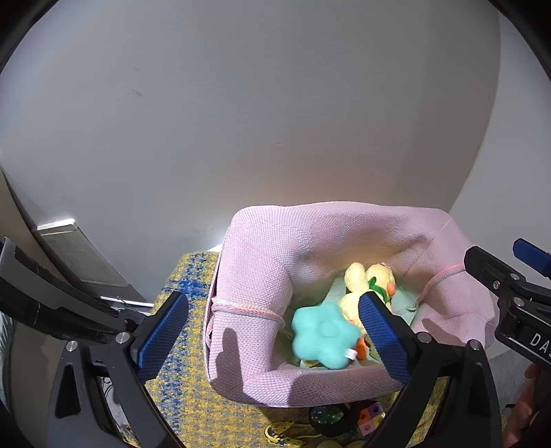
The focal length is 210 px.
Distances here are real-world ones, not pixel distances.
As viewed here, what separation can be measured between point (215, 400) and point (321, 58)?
0.453 m

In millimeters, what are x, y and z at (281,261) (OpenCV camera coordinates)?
(9, 27, 201)

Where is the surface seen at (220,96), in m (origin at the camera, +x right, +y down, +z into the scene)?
(-0.064, -0.171, 0.219)

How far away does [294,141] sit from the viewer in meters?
0.271

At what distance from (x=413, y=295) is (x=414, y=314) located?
1.21 inches

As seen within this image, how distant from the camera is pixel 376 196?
34.1cm

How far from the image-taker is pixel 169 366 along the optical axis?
0.242 meters

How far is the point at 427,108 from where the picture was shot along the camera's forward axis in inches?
8.20

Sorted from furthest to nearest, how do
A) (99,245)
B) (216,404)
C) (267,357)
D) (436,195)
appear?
(99,245), (436,195), (216,404), (267,357)

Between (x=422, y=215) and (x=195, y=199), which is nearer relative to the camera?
(x=422, y=215)

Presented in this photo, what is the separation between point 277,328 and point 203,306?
0.182 metres

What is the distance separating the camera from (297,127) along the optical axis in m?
0.255

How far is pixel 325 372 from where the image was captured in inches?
5.29

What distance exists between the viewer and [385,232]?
235 mm

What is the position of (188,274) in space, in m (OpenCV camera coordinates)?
(-0.149, 0.073, 0.352)

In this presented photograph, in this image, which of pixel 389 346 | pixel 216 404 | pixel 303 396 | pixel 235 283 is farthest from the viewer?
pixel 216 404

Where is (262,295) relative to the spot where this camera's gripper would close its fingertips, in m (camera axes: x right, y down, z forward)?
(-0.008, 0.018, 0.044)

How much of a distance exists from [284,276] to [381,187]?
9.84 inches

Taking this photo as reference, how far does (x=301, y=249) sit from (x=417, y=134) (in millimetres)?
260

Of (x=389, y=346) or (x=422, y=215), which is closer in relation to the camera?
(x=389, y=346)

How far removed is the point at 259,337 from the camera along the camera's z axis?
0.504 feet

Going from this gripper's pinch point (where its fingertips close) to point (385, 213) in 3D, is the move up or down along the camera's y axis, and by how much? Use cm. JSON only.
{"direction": "up", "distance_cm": 5.9}

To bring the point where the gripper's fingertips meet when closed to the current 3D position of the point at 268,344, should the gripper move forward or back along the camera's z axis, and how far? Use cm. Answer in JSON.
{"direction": "forward", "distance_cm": 2.4}

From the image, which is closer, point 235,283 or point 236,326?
point 236,326

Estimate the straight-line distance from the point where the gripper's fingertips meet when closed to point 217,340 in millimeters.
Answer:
67

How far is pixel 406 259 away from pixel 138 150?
0.423 m

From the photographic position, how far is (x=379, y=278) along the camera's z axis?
0.824ft
